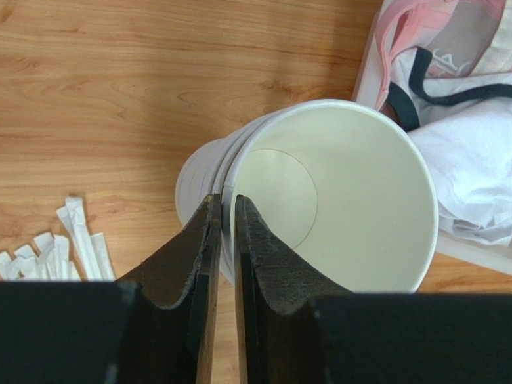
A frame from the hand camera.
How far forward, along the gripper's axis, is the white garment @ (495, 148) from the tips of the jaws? 7.0 inches
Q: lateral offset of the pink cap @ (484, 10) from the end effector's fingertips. right by 9.3 inches
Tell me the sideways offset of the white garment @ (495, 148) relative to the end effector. right by 9.8 inches
